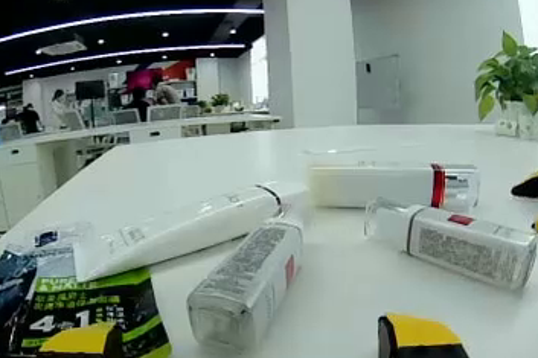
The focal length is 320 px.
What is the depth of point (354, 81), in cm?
295.4
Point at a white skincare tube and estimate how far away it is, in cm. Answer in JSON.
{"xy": [486, 252], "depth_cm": 13.3}
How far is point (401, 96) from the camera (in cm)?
312.5
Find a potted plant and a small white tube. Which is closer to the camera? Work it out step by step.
Potted plant: at (503, 76), depth ≈ 85.8 cm
Small white tube: at (233, 305), depth ≈ 11.8 cm
Compare the depths: 11.8 < 85.8
Closer: small white tube
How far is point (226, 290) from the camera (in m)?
0.126
